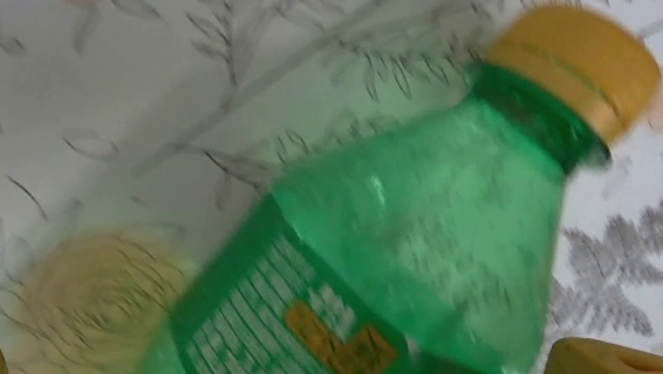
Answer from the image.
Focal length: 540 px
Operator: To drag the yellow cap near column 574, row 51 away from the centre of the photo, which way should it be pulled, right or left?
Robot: Right.
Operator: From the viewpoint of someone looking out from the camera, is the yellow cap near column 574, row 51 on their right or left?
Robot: Right.
